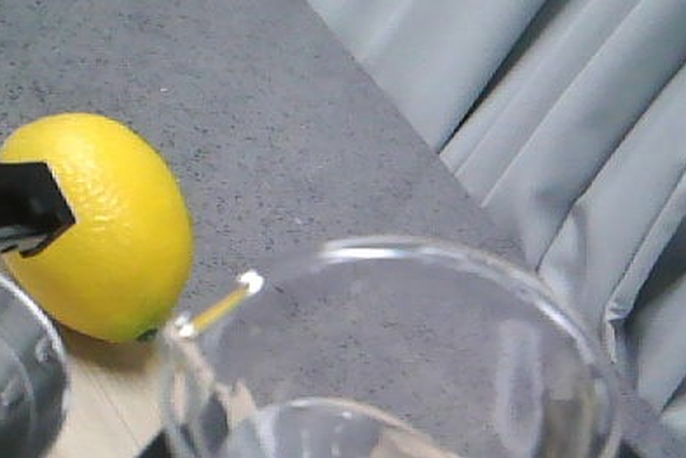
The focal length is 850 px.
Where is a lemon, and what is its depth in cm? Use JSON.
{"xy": [110, 278], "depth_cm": 28.3}
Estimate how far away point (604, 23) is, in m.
0.562
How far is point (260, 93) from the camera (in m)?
0.564
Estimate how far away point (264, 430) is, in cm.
11.4
